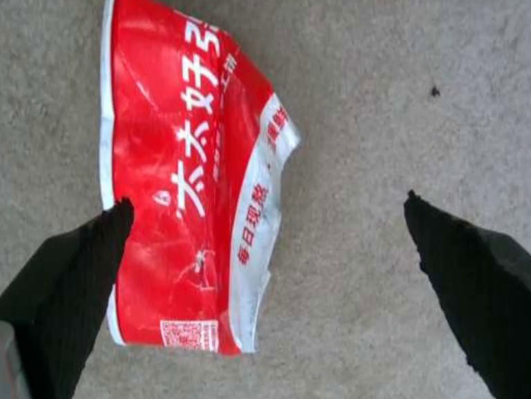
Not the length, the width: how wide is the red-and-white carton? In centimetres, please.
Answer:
9.7 cm.
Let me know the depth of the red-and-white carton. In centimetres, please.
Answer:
18.6 cm.
